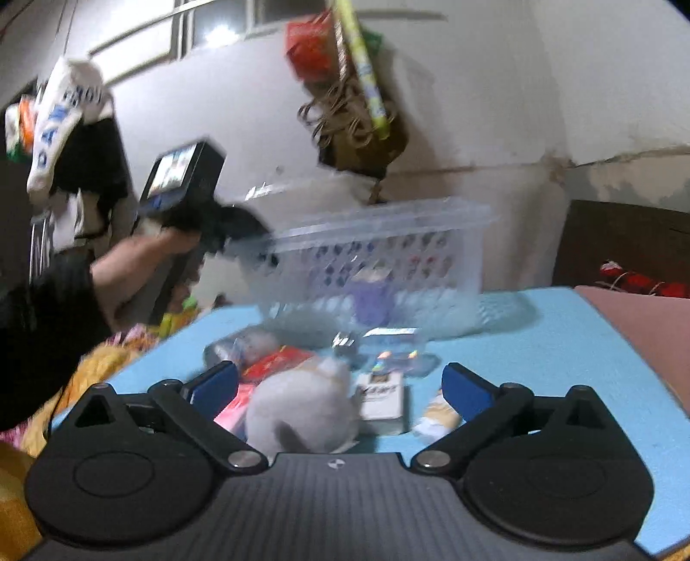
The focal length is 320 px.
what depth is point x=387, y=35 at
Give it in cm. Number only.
95.9
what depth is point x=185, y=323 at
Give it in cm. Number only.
111.5
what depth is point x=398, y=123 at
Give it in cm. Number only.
84.2
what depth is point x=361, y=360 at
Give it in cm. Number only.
28.9
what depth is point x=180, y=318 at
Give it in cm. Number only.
109.7
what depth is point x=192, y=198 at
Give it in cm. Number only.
25.1
